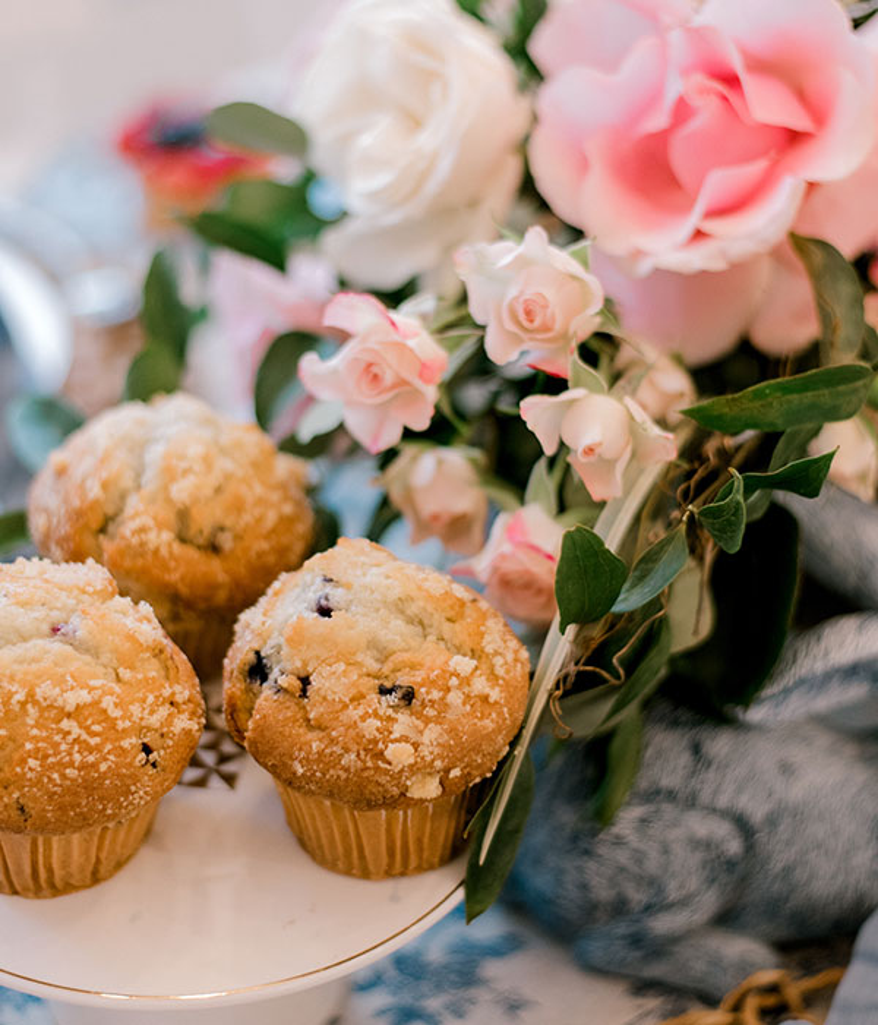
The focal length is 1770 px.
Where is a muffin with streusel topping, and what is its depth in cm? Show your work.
Location: (373, 706)
Endpoints: (344, 539), (406, 873)
Apparent size = √((406 - 344)² + (873 - 539)²) = 340 px
Actual size ≈ 8.6 cm
Depth = focal length · actual size / apparent size = 1770 · 8.6 / 340 = 44.8 cm
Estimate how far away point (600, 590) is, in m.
0.438
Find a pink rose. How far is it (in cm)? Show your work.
Location: (376, 371)
Endpoints: (343, 292), (401, 435)
Apparent size = √((401 - 343)² + (435 - 292)²) = 154 px
Actual size ≈ 4.0 cm
Depth = focal length · actual size / apparent size = 1770 · 4.0 / 154 = 46.0 cm
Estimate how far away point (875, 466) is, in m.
0.504
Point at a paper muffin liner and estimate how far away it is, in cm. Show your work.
Location: (376, 833)
Endpoints: (290, 828), (461, 838)
Apparent size = √((461 - 290)² + (838 - 828)²) = 171 px
Actual size ≈ 4.4 cm
Depth = focal length · actual size / apparent size = 1770 · 4.4 / 171 = 45.5 cm
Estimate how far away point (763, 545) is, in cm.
50.5
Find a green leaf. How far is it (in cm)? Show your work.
Location: (742, 620)
Endpoints: (703, 713), (788, 513)
Apparent size = √((788 - 703)² + (713 - 513)²) = 217 px
Actual size ≈ 6.2 cm
Depth = focal length · actual size / apparent size = 1770 · 6.2 / 217 = 50.6 cm
